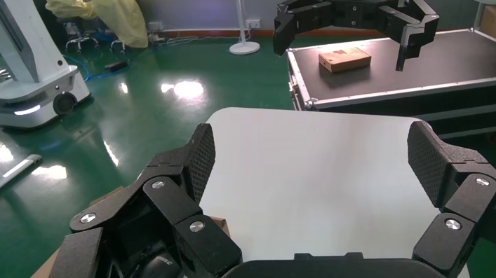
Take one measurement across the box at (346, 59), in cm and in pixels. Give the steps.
Physical span ≈ 25.9 cm
Edge pixels: (320, 63), (369, 56)
Span in the image = √((369 − 320)² + (63 − 56)²) = 49 px
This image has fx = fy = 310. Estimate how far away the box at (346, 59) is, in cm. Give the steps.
Depth = focal length × physical span ÷ span in the image = 310 × 25.9 ÷ 49 = 163.9 cm
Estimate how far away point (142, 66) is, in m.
2.869
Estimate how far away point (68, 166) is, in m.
1.715
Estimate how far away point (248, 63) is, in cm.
294.8
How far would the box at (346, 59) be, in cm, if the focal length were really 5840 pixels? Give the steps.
Depth = focal length × physical span ÷ span in the image = 5840 × 25.9 ÷ 49 = 3086.9 cm
